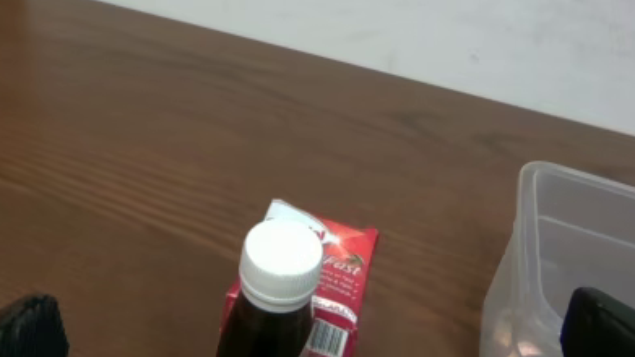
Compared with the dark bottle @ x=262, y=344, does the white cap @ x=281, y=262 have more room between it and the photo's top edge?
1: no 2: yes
1
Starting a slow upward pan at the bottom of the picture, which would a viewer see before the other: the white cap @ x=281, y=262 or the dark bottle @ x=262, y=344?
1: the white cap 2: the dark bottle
2
